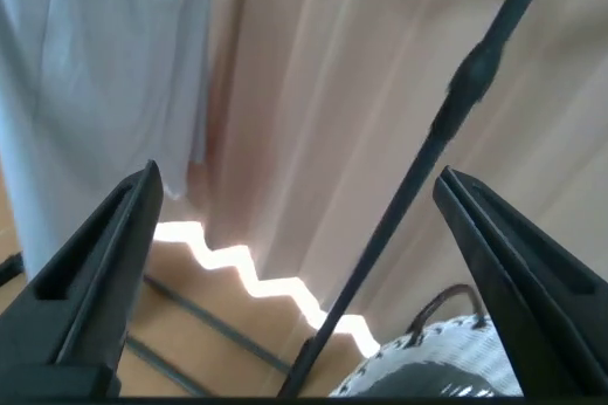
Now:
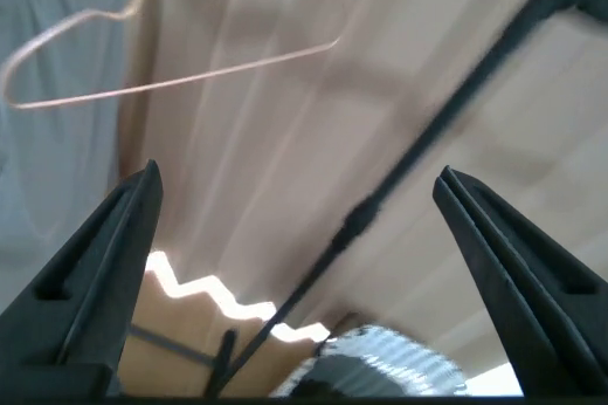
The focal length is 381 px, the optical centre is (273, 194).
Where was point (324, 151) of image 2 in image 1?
[434, 86]
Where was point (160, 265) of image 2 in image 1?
[242, 259]
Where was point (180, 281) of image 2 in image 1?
[261, 278]
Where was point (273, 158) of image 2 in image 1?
[368, 102]
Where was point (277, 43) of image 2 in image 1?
out of view
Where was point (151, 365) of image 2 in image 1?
[218, 363]
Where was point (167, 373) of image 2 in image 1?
[235, 377]
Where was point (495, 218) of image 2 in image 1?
on the gripper
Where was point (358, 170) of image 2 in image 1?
[481, 112]
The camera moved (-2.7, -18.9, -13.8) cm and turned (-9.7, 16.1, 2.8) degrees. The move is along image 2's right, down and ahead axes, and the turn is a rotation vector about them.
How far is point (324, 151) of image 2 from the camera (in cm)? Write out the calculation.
Match in image 1: (434, 86)
Lens distortion: small
Corrected for the turn = (434, 86) rotated by (9.7, -16.1, -2.8) degrees = (318, 18)
Shift in y = 18 − 151 = -133 px
Pixels from centre = 18 − 194 = -176 px
Depth = (focal length × move down − pixels from centre × move ahead) / shift = (381 × (-18.9) − (-176) × (-13.8)) / (-133) = (-7200.9 − 2428.8) / (-133) = -9629.7 / (-133) = 72.4 cm
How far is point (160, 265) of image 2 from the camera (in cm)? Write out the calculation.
Match in image 1: (242, 259)
Lens distortion: small
Corrected for the turn = (242, 259) rotated by (9.7, -16.1, -2.8) degrees = (132, 200)
Shift in y = 200 − 265 = -65 px
Pixels from centre = 200 − 194 = 6 px
Depth = (focal length × move down − pixels from centre × move ahead) / shift = (381 × (-18.9) − 6 × (-13.8)) / (-65) = (-7200.9 − (-82.8)) / (-65) = -7118.1 / (-65) = 109.5 cm
